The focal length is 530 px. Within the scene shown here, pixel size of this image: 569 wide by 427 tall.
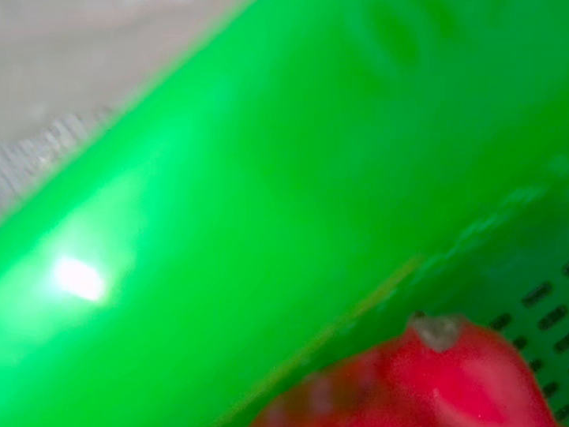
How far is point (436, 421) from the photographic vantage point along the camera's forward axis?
0.068 meters

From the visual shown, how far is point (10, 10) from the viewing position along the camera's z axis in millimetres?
146

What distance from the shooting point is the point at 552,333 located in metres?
0.106

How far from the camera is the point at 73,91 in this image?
0.475 feet

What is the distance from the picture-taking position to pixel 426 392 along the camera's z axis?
72mm

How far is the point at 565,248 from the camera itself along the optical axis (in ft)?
0.341
